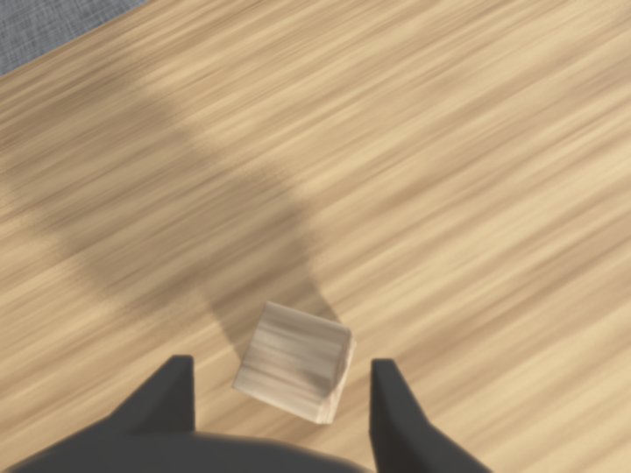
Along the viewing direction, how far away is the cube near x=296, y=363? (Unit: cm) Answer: 11.2
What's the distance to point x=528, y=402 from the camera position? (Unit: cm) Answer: 12.0
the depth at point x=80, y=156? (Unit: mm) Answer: 210
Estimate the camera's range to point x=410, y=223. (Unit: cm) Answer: 15.5
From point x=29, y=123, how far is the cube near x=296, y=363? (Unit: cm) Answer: 23.3
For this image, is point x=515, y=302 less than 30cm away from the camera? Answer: Yes
